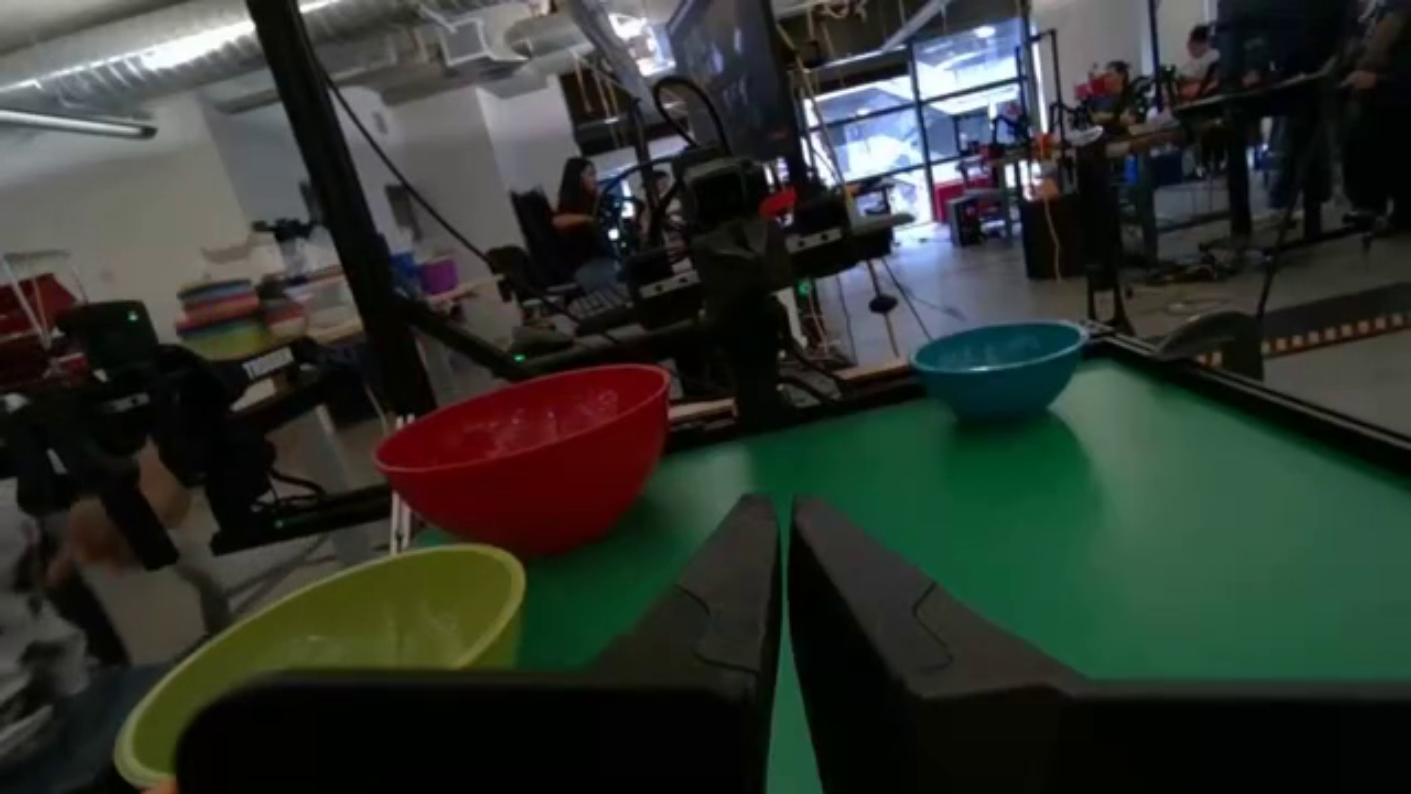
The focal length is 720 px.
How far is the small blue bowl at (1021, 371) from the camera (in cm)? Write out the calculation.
True size: about 12.4 cm
Edges: (918, 371), (1072, 371)
Size in pixels = 1072 - 918 = 154 px
Depth = focal length * true size / size in pixels = 720 * 12.4 / 154 = 58.0 cm
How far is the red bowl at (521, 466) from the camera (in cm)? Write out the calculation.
True size: about 19.9 cm
Edges: (414, 509), (666, 428)
Size in pixels = sqrt((666 - 414)^2 + (509 - 428)^2) = 265 px
Depth = focal length * true size / size in pixels = 720 * 19.9 / 265 = 54.1 cm
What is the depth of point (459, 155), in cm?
497.2
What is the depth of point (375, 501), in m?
0.81
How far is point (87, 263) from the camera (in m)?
3.96
